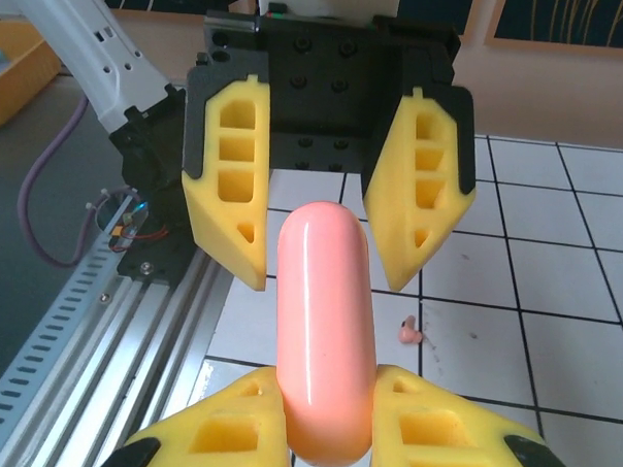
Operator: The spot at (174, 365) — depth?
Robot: 0.373 metres
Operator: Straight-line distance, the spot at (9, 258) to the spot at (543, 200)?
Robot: 0.642 metres
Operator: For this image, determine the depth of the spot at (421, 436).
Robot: 0.070 metres
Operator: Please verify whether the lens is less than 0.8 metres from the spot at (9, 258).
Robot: Yes
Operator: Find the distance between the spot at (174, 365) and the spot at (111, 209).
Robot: 0.237 metres
